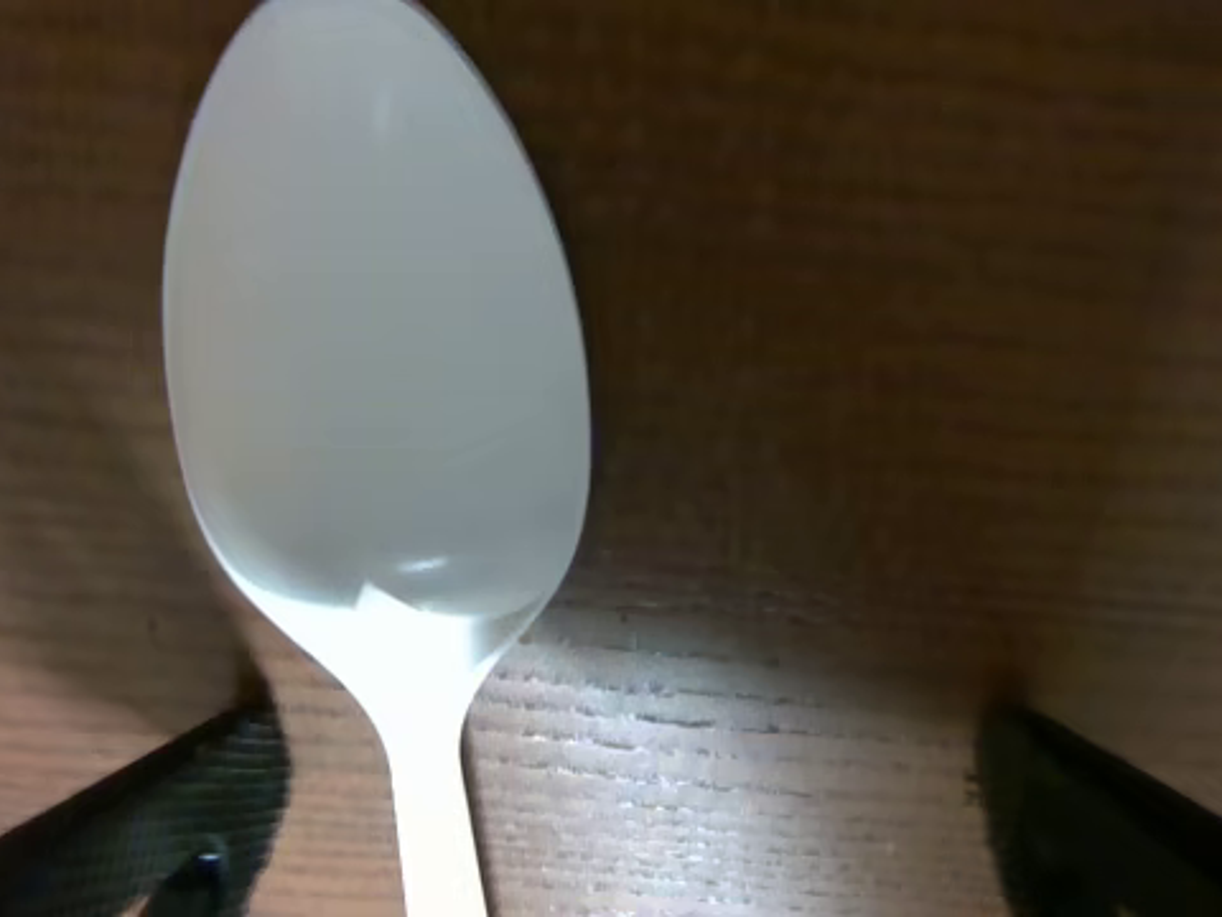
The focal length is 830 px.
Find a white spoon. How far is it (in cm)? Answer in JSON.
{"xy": [375, 334], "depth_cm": 7.4}
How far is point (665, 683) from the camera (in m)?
0.092
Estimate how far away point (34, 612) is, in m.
0.088
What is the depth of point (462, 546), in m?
0.084
